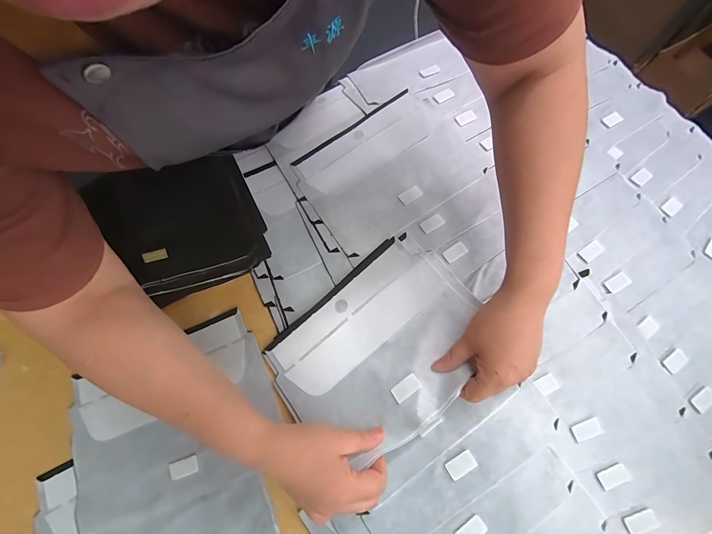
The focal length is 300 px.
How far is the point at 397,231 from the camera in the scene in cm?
43.7

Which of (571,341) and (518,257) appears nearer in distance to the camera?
(518,257)

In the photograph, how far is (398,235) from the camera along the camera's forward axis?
43.1cm

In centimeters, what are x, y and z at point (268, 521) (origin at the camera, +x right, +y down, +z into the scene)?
(-10.2, 29.6, 35.5)

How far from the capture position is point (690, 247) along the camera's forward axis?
1.425 ft

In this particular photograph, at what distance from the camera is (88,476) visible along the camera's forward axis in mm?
373

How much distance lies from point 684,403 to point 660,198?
0.934 feet

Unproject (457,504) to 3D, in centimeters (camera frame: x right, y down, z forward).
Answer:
(11.4, 26.6, 34.2)

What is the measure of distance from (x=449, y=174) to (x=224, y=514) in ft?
1.738

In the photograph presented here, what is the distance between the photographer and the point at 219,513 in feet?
1.168

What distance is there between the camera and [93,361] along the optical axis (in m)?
0.259

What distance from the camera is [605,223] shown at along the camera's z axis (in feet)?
1.423

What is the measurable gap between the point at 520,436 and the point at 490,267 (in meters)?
0.205

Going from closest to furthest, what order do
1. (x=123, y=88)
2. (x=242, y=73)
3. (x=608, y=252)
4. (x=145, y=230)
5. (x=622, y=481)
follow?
(x=123, y=88)
(x=242, y=73)
(x=622, y=481)
(x=608, y=252)
(x=145, y=230)

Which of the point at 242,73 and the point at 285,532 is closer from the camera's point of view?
the point at 242,73

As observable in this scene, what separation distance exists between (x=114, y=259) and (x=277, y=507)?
332mm

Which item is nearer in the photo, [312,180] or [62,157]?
[62,157]

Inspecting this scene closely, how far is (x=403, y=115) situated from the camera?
0.489 meters

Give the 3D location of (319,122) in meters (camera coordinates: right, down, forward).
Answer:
(-0.063, -0.249, 0.525)

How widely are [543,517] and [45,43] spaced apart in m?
0.575

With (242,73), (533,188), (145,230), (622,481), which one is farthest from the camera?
(145,230)

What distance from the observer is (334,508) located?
0.271 metres

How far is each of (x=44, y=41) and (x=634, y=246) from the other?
0.618m
